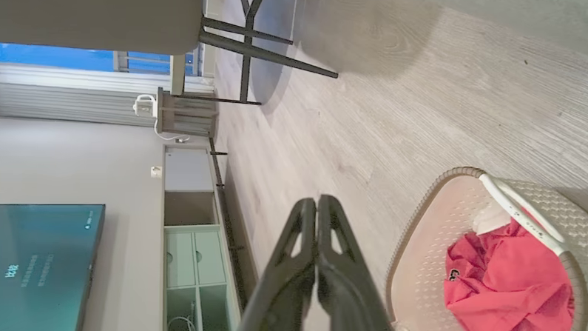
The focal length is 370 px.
Input: how much deeper in the frame is point (40,86) than point (439,307)
Use meters.
Output: 2.79
Input: What's the distance from my viewpoint to point (123,241)? Use meters.
Output: 2.43
Input: Depth-wise, which is further back, point (150,304) or point (197,151)?
Output: point (197,151)
Input: Work out how far point (122,113) is from the camera's viewpoint. Use meters.
Output: 3.57
